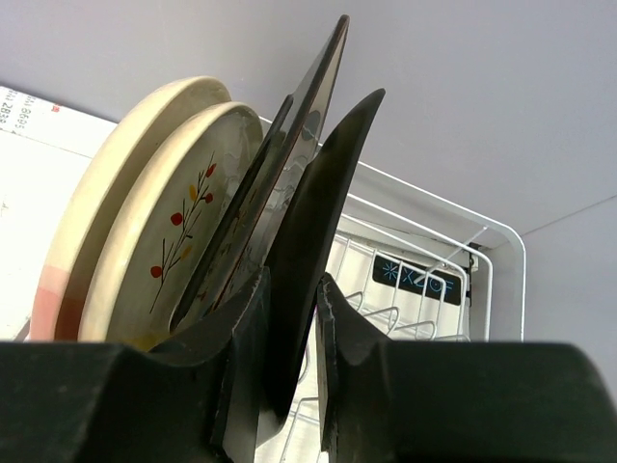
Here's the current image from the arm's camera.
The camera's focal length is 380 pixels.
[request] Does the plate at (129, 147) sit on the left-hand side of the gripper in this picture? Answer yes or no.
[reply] Yes
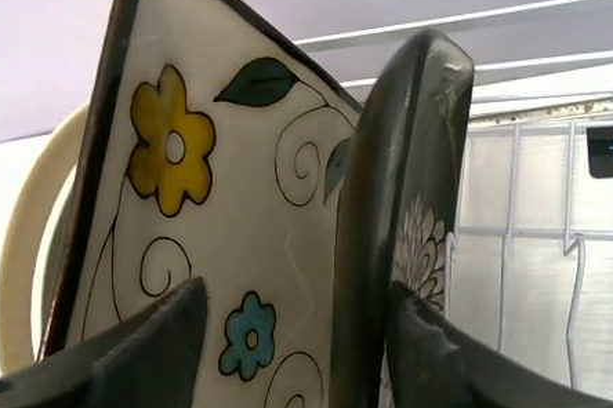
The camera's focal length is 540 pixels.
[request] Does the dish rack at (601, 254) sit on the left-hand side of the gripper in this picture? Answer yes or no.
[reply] No
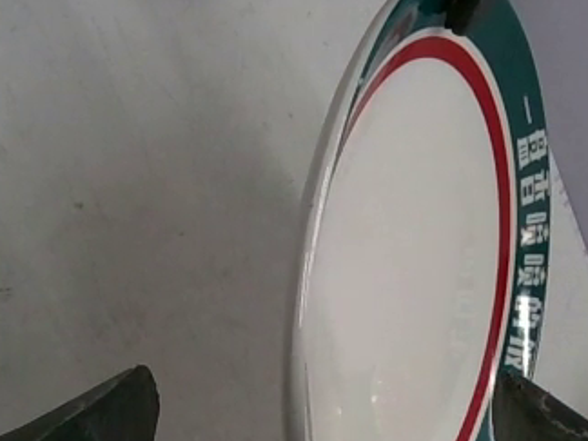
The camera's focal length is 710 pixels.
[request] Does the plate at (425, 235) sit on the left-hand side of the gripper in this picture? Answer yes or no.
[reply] No
